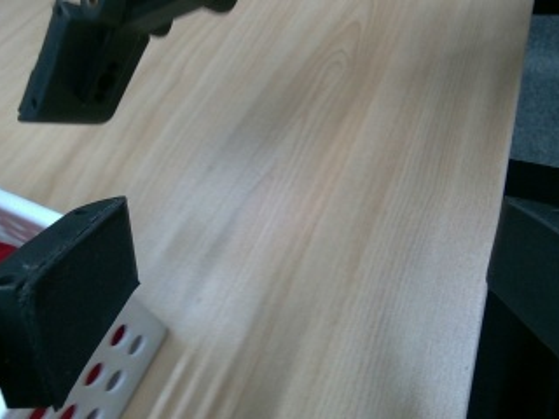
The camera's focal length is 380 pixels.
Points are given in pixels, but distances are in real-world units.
The spot at pixel (x=311, y=112) and the spot at pixel (x=523, y=152) are 87.7 cm apart.
Between the spot at pixel (x=166, y=355) and the spot at pixel (x=535, y=88), the nearer to the camera turns out to be the spot at pixel (x=166, y=355).
The spot at pixel (x=217, y=67) appears at a camera distance of 29.6 cm.
